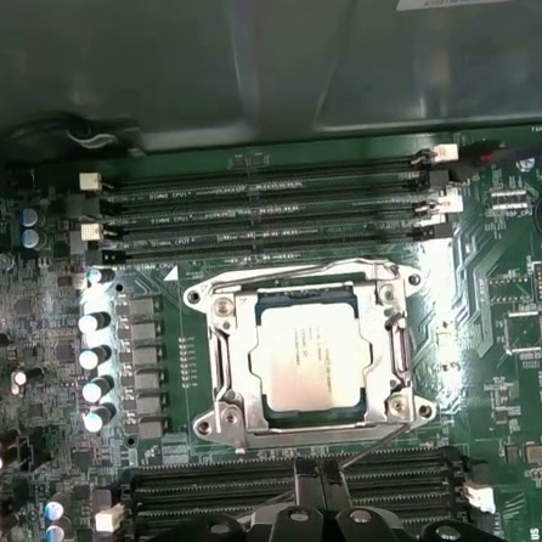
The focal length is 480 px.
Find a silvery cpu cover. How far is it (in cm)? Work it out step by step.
Position in the image: (230, 366)
Edge pixels: (210, 365), (409, 345)
Apparent span = sqrt((409 - 210)^2 + (365 - 345)^2) = 200 px
Actual span ≈ 8.3 cm
Distance = focal length * actual span / apparent span = 480 * 8.3 / 200 = 19.9 cm
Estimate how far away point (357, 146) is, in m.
0.21
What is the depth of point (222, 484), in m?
0.20
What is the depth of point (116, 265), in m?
0.20
